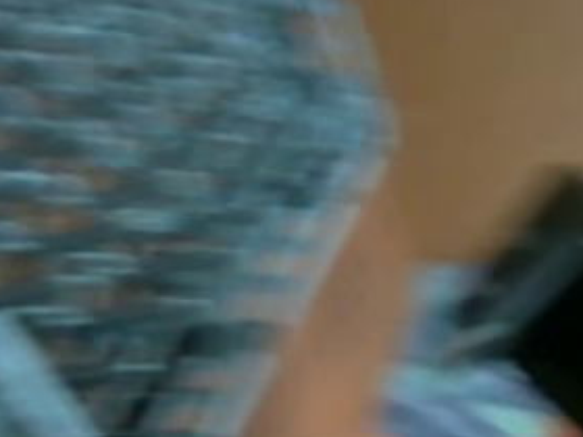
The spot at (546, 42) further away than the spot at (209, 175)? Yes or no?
yes
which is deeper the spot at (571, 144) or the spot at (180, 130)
the spot at (571, 144)
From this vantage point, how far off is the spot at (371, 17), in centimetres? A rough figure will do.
around 88 cm
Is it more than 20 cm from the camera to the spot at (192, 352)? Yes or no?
yes
